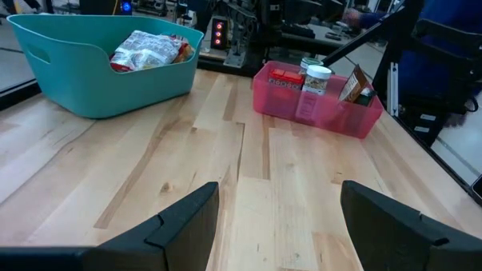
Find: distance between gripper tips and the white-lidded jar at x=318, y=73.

About 40.3 cm.

